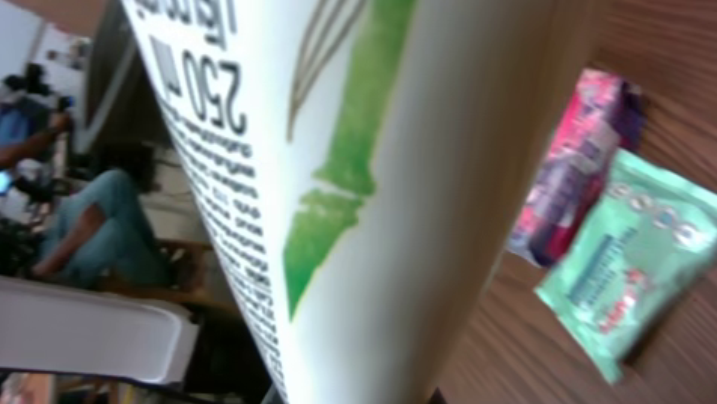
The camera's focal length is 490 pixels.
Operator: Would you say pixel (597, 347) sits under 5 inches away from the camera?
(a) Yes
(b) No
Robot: (b)
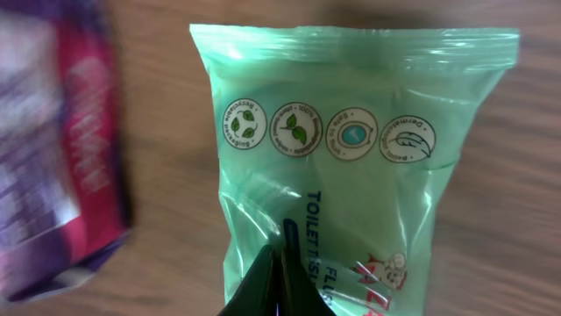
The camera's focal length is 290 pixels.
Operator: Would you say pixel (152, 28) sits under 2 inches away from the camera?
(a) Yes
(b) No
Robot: (b)
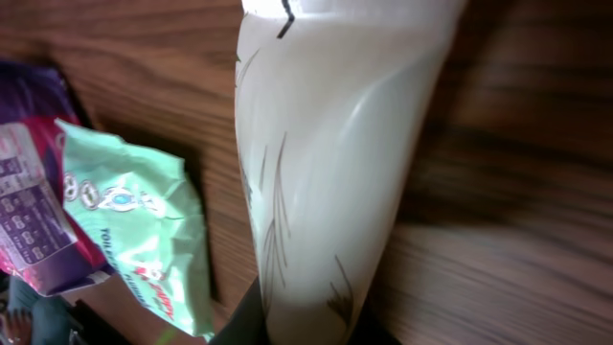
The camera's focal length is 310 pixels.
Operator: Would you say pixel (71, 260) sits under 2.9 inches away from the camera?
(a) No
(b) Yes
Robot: (a)
